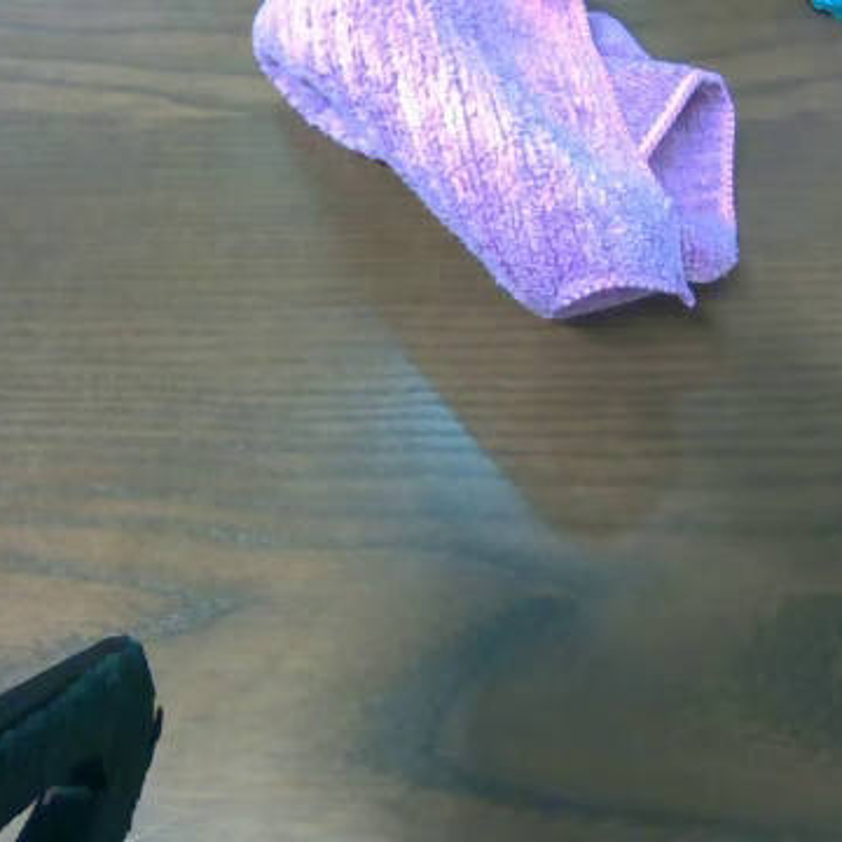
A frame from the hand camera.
Q1. From where this photo was taken, how far away is the purple cloth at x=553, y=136 (mm)?
A1. around 189 mm

Q2. For alignment with the purple cloth, how should the TCP move across and up or down in its own frame (mm)?
A2. right 11 mm and up 56 mm

